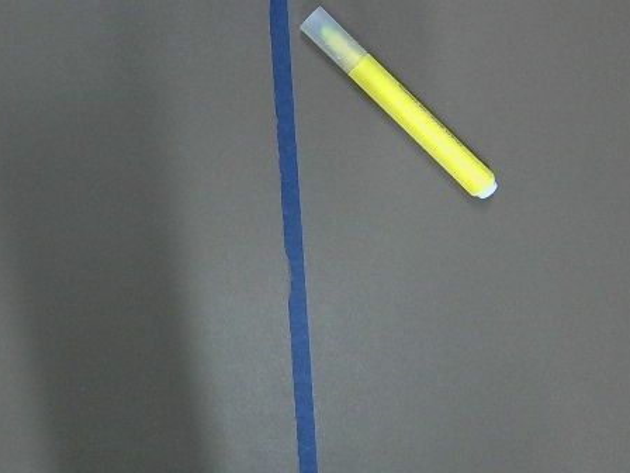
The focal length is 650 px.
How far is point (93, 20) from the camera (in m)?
0.348
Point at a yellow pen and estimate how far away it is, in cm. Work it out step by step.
Location: (398, 102)
Opposite edges: (307, 16), (492, 194)
Span in pixels = √((492 - 307)² + (194 - 16)²) = 257 px
True span ≈ 13.4 cm
Depth = focal length · true span / span in pixels = 650 · 13.4 / 257 = 33.9 cm
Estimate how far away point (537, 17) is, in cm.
34.6
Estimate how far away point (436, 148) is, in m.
0.341
